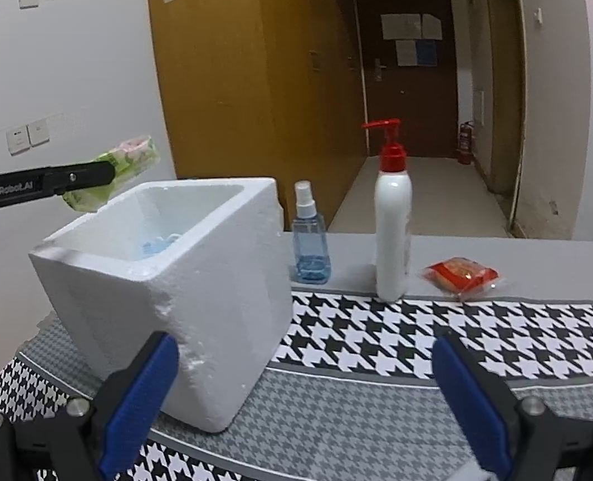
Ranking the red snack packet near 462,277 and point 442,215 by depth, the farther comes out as point 442,215.
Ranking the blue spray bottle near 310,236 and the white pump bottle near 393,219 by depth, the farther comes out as the blue spray bottle.
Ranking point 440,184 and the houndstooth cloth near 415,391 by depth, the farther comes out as point 440,184.
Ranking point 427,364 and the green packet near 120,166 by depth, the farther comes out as point 427,364.
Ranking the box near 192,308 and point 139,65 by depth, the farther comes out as point 139,65.
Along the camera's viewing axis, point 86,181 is 20.6 cm out.
